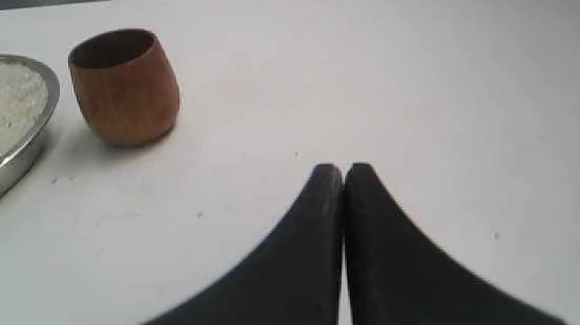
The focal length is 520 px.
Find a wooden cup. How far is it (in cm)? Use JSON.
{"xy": [124, 83], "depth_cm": 38.2}
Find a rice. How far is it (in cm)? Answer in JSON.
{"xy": [22, 85], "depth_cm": 45.4}
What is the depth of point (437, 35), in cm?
54.7
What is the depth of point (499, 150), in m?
0.394
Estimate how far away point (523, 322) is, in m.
0.060
